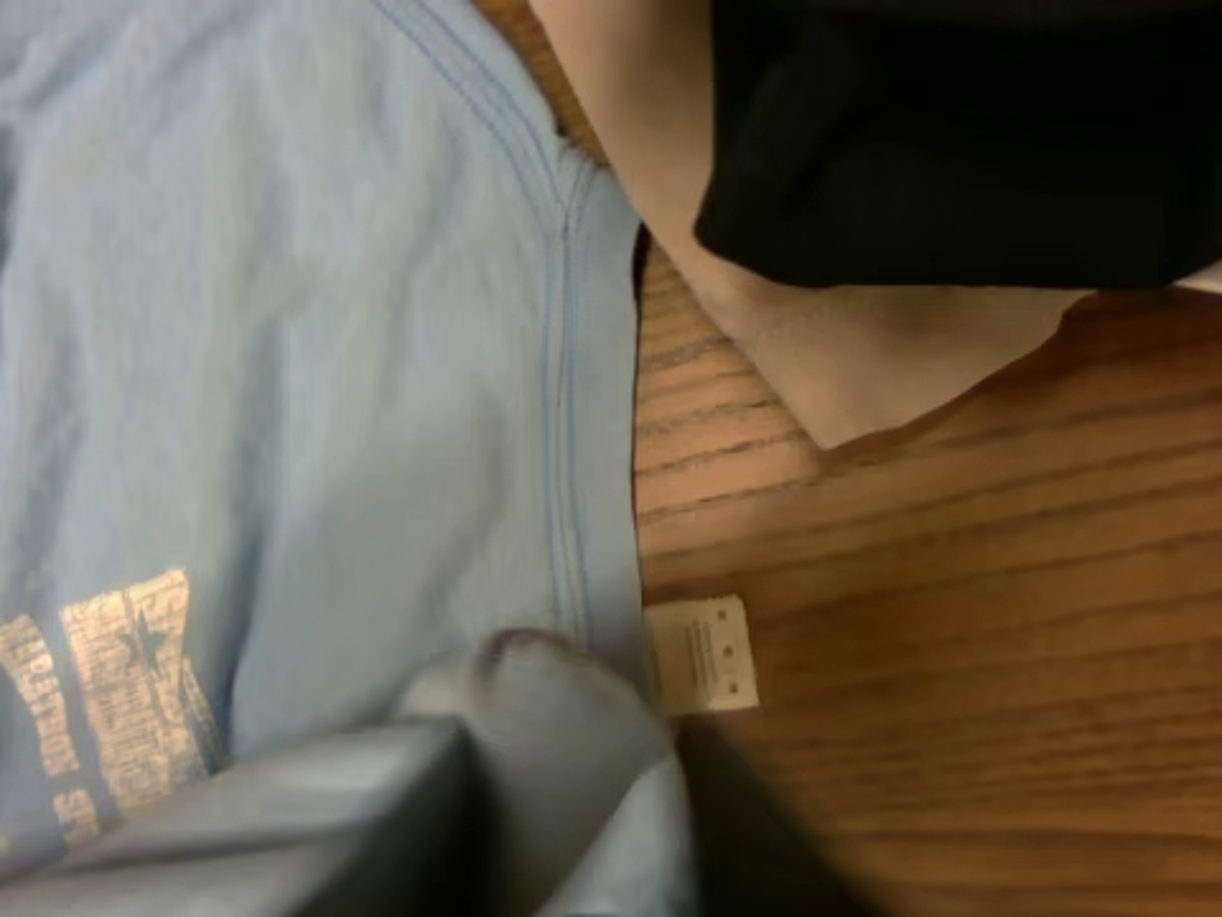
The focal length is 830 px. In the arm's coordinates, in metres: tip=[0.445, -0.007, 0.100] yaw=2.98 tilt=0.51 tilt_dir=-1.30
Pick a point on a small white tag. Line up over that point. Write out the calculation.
Small white tag: at (698, 627)
Going straight down, the gripper lands at: (688, 615)
Gap right in the picture ~ 0.002 m
Gap up in the picture ~ -0.003 m
Picture right, in the arm's axes = (cos(yaw), sin(yaw)) = (cos(2.98), sin(2.98)) = (-0.987, 0.161)
Picture up, in the arm's axes = (-sin(yaw), cos(yaw)) = (-0.161, -0.987)
Move = gap right * picture right + gap up * picture up = 0.002 * (-0.987, 0.161) + (-0.003) * (-0.161, -0.987) = (-0.001, 0.003) m
New position = tip + move = (0.445, -0.007) + (-0.001, 0.003) = (0.444, -0.004) m
Distance to move = sqrt((-0.001)**2 + 0.003**2) = 0.003 m
Lined up before the move (within 0.02 m)? 0.003 < 0.02, so yes
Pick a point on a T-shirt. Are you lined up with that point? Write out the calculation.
T-shirt: at (204, 240)
Going straight down, the gripper lands at: (688, 615)
Gap right in the picture ~ -0.141 m
Gap up in the picture ~ 0.100 m
Picture right, in the arm's axes = (cos(yaw), sin(yaw)) = (cos(2.98), sin(2.98)) = (-0.987, 0.161)
Picture up, in the arm's axes = (-sin(yaw), cos(yaw)) = (-0.161, -0.987)
Move = gap right * picture right + gap up * picture up = -0.141 * (-0.987, 0.161) + 0.100 * (-0.161, -0.987) = (0.123, -0.121) m
New position = tip + move = (0.445, -0.007) + (0.123, -0.121) = (0.568, -0.128) m
Distance to move = sqrt(0.123**2 + (-0.121)**2) = 0.173 m
Lined up (within 0.02 m)? 0.173 >= 0.02, so no
